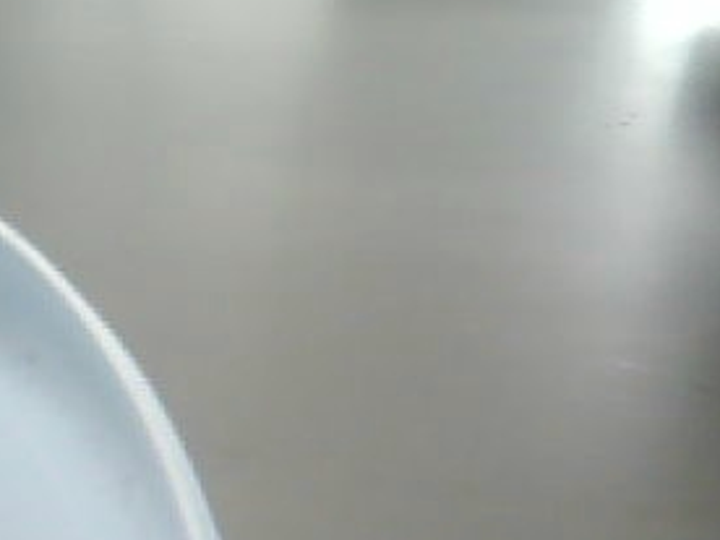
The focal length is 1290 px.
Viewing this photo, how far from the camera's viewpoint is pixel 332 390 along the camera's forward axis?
6.259 ft

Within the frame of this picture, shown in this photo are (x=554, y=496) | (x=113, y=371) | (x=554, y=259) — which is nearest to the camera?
(x=113, y=371)

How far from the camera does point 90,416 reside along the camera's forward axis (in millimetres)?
183

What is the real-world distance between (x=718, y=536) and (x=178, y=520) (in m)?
1.581

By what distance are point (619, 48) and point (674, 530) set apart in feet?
5.535

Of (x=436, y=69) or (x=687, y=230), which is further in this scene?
(x=436, y=69)

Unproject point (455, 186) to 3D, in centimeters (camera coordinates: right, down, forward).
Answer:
(17.8, -15.7, 249.8)

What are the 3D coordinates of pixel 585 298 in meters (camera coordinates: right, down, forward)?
(0.361, 0.049, 2.136)

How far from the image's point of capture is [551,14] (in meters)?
3.313

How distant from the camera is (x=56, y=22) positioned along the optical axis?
3351mm

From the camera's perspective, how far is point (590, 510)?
1.673 m

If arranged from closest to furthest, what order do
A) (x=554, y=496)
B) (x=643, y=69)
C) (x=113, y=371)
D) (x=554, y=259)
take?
1. (x=113, y=371)
2. (x=554, y=496)
3. (x=554, y=259)
4. (x=643, y=69)

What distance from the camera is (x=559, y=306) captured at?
211.3 cm

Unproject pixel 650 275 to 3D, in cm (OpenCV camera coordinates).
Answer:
(47.6, 1.1, 220.0)

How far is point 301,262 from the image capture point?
2.243 metres

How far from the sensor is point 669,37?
315.1 centimetres

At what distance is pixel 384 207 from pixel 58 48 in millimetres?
1191

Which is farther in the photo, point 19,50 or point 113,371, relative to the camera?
point 19,50

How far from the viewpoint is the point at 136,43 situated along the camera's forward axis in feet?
10.510

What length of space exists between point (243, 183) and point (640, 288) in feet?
2.604

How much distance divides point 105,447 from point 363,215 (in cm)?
221.7

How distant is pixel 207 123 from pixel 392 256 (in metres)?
0.703

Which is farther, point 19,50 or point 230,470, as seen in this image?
point 19,50
